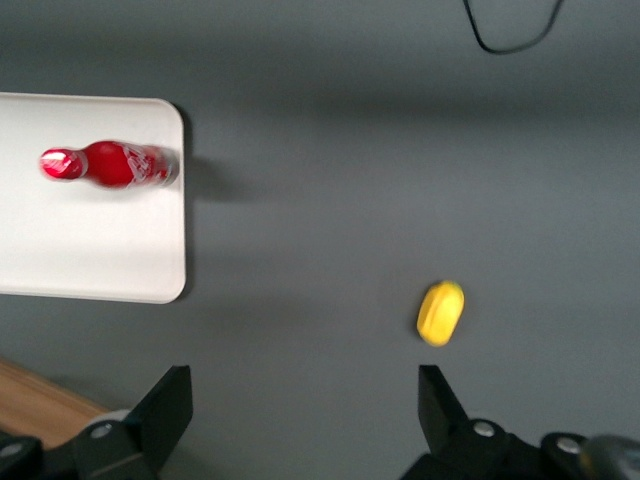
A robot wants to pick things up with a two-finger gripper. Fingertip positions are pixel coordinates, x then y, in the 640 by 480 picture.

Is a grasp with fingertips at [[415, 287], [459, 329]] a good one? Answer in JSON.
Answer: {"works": true}

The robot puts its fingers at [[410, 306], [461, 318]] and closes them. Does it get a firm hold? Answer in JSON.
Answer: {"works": true}

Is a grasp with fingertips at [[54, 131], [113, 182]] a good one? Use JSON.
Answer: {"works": true}

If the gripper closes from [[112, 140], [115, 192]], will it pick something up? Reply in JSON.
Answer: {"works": false, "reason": "misses"}

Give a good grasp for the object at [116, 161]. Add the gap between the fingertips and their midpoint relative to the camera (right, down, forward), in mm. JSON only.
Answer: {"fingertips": [[90, 139], [93, 191]], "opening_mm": 48, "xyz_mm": [-218, -70, 359]}

